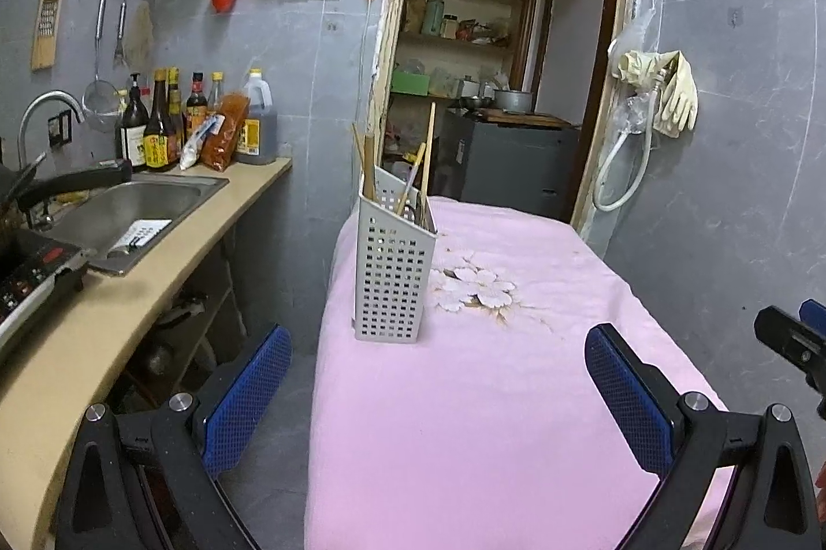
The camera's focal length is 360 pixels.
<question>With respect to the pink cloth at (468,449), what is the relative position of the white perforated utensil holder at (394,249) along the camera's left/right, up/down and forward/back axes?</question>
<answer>left: 6.6 cm, then up: 17.1 cm, then forward: 6.5 cm</answer>
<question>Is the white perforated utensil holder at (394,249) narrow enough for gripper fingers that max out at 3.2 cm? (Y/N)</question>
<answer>N</answer>
